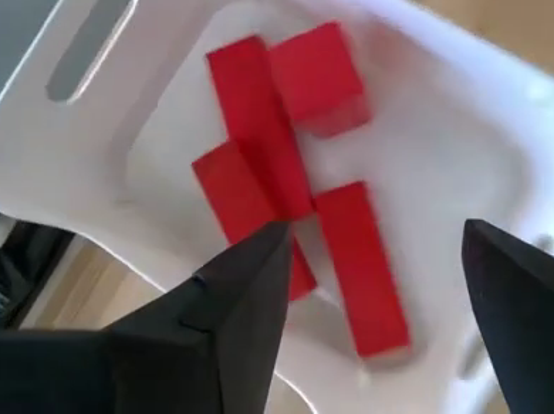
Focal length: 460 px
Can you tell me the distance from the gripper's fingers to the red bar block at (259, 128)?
about 12.4 centimeters

